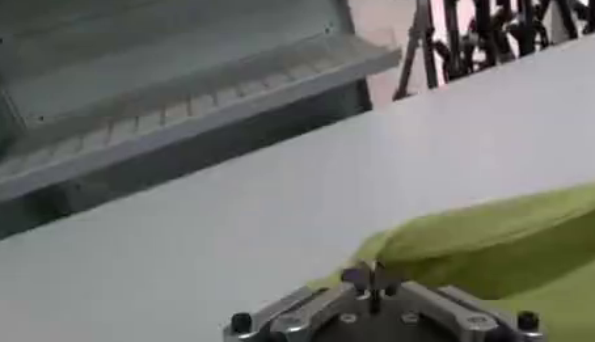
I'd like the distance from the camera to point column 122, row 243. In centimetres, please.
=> Roughly 39.9 centimetres
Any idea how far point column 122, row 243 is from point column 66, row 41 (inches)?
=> Roughly 35.8 inches
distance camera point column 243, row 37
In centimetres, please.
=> Roughly 121.3 centimetres
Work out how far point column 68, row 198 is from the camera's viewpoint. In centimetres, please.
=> Roughly 122.2 centimetres
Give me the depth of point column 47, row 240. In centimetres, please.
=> Roughly 44.4 centimetres
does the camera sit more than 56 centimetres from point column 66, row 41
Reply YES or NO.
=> YES
